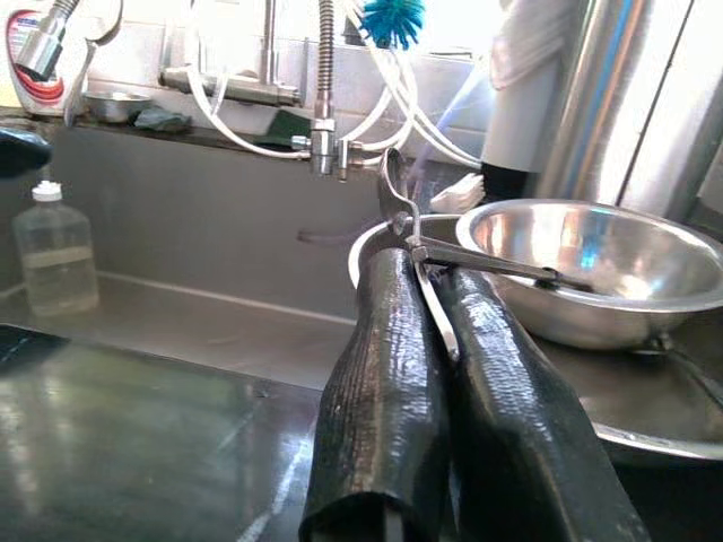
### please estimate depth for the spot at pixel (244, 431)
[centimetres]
13.9 centimetres.

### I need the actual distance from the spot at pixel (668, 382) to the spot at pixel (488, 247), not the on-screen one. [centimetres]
9.0 centimetres.

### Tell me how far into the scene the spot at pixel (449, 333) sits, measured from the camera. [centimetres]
6.9 centimetres.

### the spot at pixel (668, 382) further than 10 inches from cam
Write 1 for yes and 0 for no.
0

